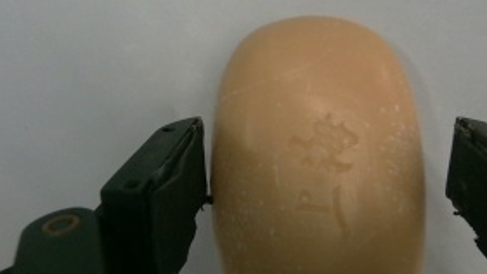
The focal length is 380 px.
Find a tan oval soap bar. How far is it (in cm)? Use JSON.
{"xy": [318, 170], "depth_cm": 7.8}
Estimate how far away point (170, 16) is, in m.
0.126
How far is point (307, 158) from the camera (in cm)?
7.9
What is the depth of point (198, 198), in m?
0.087
